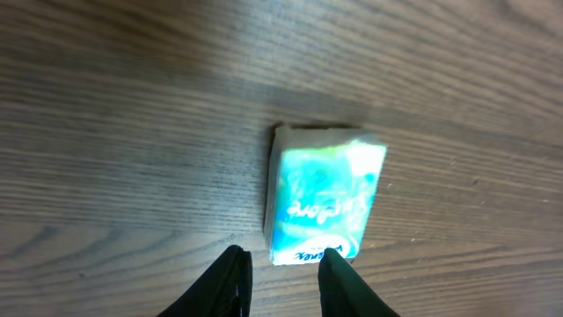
Must the jaws be moved left so they line up with the teal packet near [325, 161]? Return JSON. Answer: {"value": false}
how far do the fingers have to go forward to get to the teal packet near [325, 161]
(Unit: inches) Return JSON. Answer: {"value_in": 1.8}
For pointing straight at the teal packet near [325, 161], is the needed shift up or down in the camera frame? Return JSON. Answer: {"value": "up"}
